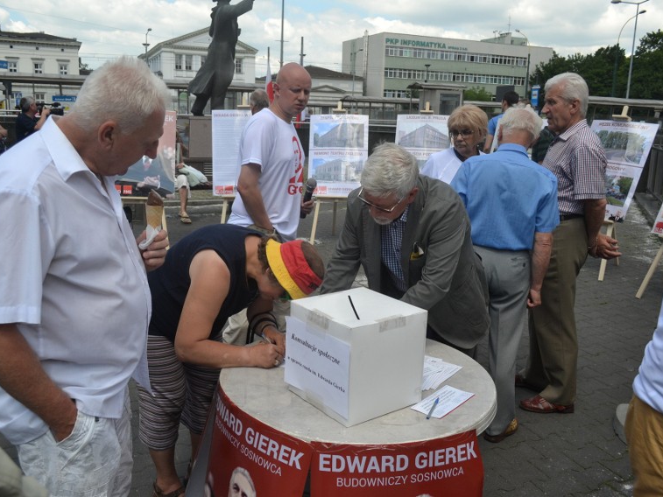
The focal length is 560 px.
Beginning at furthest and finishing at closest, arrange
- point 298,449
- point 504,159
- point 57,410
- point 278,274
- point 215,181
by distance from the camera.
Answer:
1. point 215,181
2. point 504,159
3. point 278,274
4. point 298,449
5. point 57,410

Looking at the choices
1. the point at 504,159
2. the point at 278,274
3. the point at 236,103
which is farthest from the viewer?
the point at 236,103

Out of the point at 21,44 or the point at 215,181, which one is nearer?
the point at 215,181

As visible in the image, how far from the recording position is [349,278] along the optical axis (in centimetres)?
279

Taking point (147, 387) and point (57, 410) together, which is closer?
point (57, 410)

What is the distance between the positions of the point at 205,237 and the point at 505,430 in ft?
7.36

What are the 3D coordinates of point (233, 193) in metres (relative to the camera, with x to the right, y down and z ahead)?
(-1.38, -0.77, 7.90)

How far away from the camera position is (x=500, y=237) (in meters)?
3.17

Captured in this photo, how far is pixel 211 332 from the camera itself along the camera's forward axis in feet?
7.79

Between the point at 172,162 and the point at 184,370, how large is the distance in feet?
19.6

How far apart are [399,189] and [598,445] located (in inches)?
85.0

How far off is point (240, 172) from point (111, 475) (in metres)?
2.38

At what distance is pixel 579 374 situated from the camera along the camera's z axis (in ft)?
14.1

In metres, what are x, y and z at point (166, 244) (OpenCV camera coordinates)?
(-0.59, -0.01, 2.00)

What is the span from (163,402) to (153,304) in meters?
0.45

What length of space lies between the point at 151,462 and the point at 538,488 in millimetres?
2089

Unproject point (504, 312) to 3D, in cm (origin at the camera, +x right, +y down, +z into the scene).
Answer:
(100, 37, 326)

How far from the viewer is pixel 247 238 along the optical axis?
7.46 feet

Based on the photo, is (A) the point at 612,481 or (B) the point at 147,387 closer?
(B) the point at 147,387

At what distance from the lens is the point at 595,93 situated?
5705 cm

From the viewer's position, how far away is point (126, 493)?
1.84 metres

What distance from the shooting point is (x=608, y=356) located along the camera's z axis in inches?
181

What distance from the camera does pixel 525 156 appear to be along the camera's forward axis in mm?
3211
